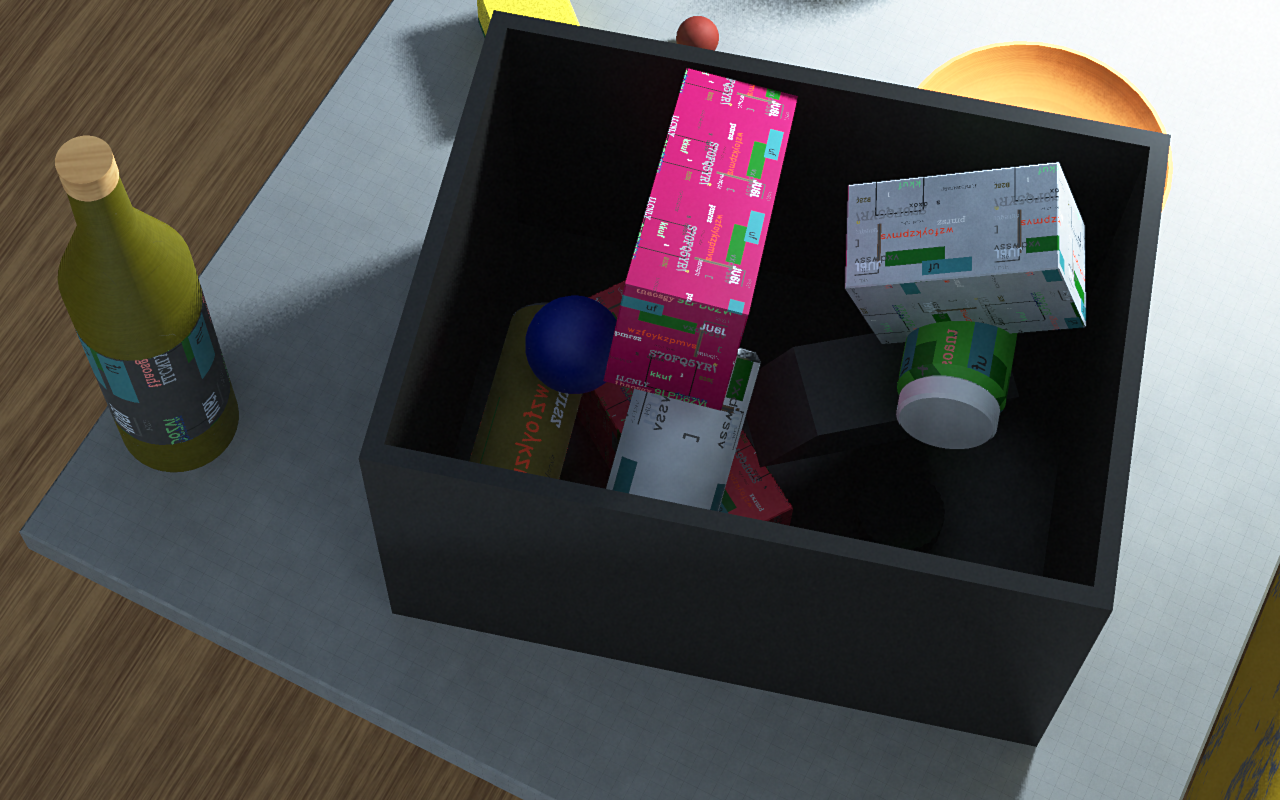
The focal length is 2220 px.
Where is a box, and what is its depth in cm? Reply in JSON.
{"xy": [967, 251], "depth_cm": 120.7}
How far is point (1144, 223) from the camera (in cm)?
124.7
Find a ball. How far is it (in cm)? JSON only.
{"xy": [698, 33], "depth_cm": 153.7}
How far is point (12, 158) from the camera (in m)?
2.31
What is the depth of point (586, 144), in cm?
139.2
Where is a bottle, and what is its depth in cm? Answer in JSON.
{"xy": [142, 319], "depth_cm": 124.1}
